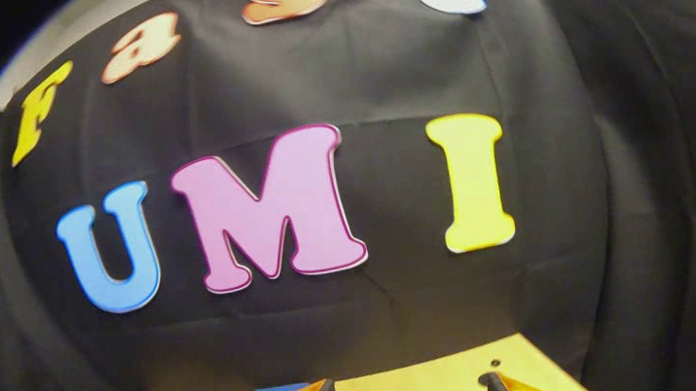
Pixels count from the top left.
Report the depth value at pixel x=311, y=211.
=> Pixel x=311, y=211 sits about 58.9 centimeters away.
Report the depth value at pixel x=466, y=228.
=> Pixel x=466, y=228 sits about 60.0 centimeters away.
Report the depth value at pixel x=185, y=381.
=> Pixel x=185, y=381 sits about 61.6 centimeters away.
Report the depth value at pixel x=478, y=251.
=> Pixel x=478, y=251 sits about 60.4 centimeters away.
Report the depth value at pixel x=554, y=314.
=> Pixel x=554, y=314 sits about 62.0 centimeters away.
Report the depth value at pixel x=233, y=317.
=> Pixel x=233, y=317 sits about 60.2 centimeters away.
